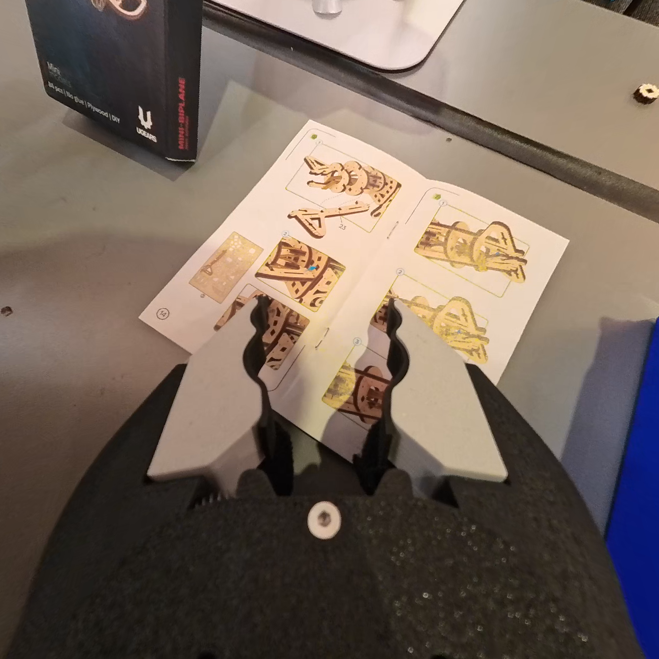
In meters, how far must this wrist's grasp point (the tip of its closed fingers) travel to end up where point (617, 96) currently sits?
0.26

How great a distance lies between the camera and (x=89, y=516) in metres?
0.05

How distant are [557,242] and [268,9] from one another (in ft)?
0.89

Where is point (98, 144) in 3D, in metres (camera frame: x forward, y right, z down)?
(0.181, -0.151, -0.121)

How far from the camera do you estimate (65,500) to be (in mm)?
127

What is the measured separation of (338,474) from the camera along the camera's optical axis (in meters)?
0.13

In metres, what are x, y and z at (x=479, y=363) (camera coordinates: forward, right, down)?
(0.144, 0.078, 0.018)

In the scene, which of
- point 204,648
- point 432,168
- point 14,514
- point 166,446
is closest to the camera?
point 204,648

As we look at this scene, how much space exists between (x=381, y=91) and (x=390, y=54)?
3.2 centimetres

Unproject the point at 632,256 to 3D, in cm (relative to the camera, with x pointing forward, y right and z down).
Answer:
(16.3, 17.8, -4.3)

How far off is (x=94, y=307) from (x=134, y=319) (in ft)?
0.08

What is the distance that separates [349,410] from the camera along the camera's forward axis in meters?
0.14

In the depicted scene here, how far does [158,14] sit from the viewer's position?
0.12 metres

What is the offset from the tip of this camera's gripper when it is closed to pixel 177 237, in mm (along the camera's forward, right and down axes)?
(12, -89, -39)

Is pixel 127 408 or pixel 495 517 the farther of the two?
pixel 127 408

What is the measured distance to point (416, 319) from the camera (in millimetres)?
115

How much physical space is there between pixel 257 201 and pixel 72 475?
17.1 cm

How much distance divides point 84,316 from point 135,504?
0.462 feet

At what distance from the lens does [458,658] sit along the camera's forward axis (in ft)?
0.12

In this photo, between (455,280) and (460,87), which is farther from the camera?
(460,87)

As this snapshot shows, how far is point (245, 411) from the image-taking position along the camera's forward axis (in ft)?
0.24

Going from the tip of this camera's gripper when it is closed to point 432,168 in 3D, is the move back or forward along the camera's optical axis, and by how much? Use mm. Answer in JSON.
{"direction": "forward", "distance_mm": 27}

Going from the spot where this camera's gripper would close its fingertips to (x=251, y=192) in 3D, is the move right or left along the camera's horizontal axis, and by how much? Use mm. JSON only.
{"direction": "left", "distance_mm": 48}

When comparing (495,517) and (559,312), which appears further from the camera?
(559,312)

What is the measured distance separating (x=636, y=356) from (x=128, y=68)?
0.30 m

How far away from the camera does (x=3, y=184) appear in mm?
172

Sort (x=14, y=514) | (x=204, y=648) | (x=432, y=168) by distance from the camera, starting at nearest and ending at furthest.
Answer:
(x=204, y=648) < (x=14, y=514) < (x=432, y=168)
